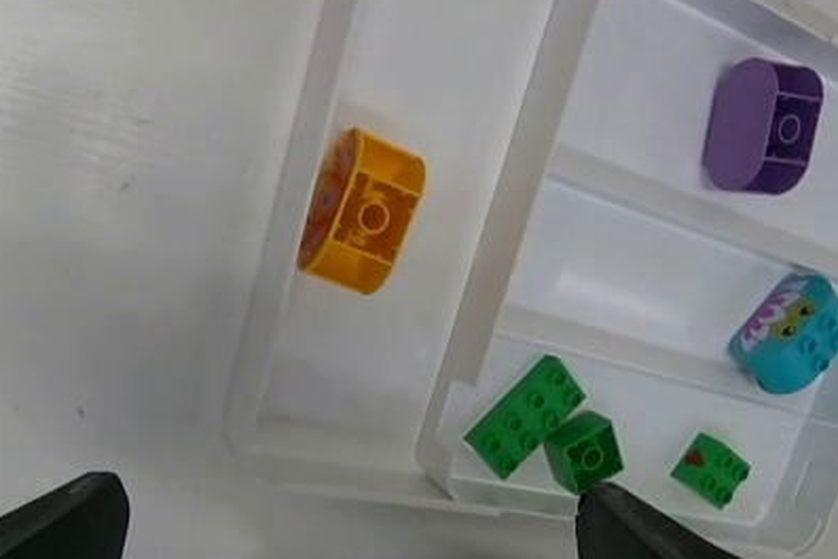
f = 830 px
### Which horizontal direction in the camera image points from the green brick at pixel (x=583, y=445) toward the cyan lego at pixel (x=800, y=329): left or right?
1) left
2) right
2

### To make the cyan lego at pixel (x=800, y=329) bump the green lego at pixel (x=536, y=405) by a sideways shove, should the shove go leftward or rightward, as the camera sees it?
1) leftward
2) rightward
1

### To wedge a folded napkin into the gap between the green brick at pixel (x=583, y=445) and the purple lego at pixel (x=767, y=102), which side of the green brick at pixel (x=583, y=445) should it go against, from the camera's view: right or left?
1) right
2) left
1

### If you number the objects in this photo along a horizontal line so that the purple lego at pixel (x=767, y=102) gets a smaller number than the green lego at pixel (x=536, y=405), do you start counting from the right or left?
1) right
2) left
1

